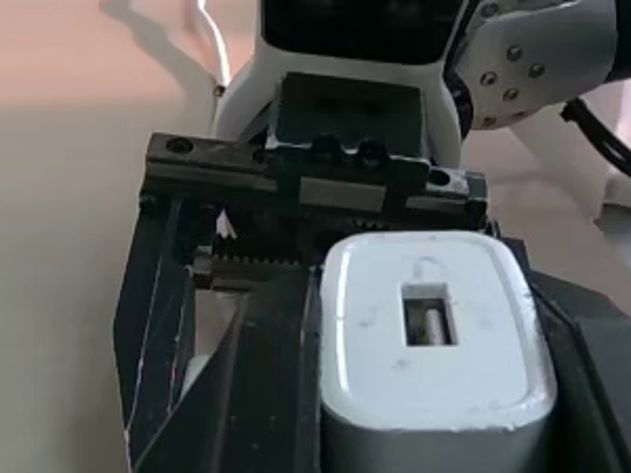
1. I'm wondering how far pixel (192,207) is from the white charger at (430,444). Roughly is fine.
Looks like 12 cm.
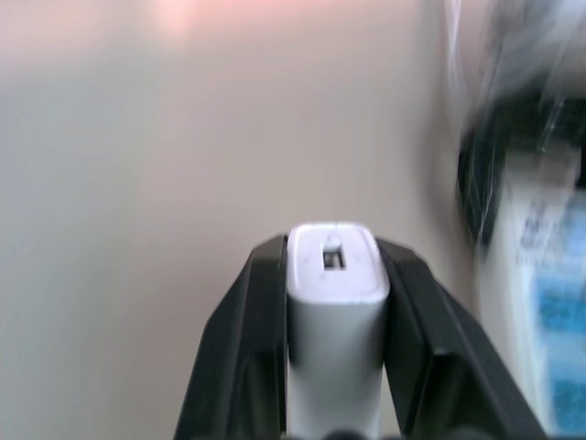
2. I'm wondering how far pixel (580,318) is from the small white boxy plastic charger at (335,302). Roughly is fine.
Looks like 16 cm.
